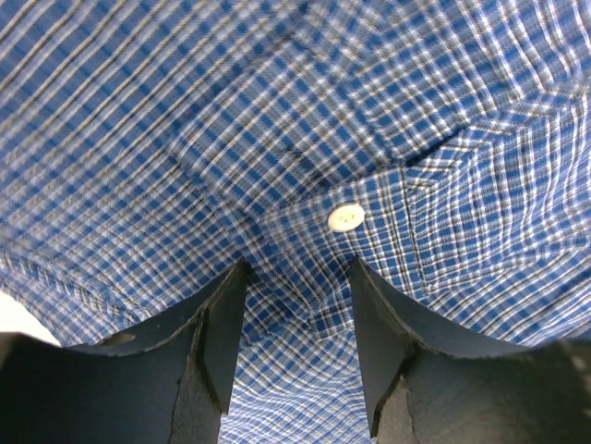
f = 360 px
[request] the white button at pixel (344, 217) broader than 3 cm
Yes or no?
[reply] No.
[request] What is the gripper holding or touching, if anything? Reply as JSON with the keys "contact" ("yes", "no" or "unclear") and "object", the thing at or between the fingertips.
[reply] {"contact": "unclear", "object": "checked cloth"}
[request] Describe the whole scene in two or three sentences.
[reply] A crumpled blue and white checked garment fills most of the view, with folds, seams and a pale button showing. Two black gripper fingers reach in from the bottom corners. A small patch of a pale surface shows at the left edge.
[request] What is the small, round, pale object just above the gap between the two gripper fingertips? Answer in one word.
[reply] Button
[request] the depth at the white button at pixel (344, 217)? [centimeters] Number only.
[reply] 13.8
